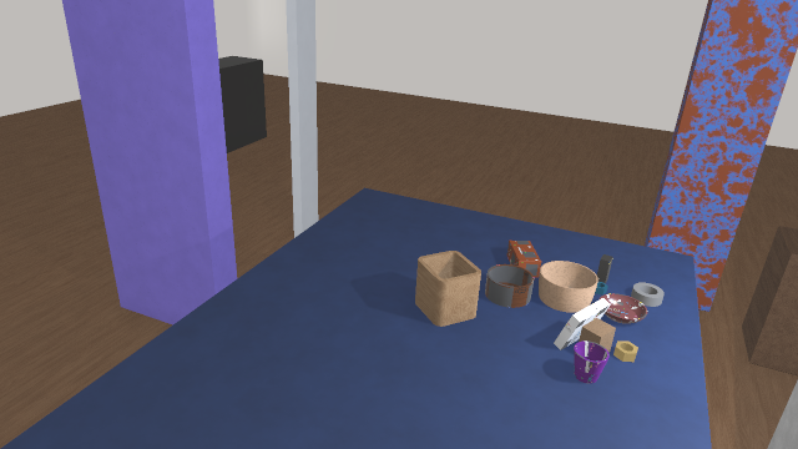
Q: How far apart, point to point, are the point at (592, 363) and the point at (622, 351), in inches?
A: 4.1 inches
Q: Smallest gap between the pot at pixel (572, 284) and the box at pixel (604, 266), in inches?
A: 2.0 inches
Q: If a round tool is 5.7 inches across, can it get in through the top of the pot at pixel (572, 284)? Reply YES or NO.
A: NO
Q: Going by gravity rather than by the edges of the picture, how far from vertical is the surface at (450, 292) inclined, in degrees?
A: 0 deg
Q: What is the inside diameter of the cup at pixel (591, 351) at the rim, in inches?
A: 1.8 inches
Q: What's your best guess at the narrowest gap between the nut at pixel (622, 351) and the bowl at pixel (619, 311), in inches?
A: 2.3 inches
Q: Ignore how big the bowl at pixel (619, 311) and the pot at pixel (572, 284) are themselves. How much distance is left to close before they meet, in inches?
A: 0.4 inches
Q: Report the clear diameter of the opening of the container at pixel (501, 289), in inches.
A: 3.1 inches
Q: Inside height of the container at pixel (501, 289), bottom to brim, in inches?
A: 1.5 inches
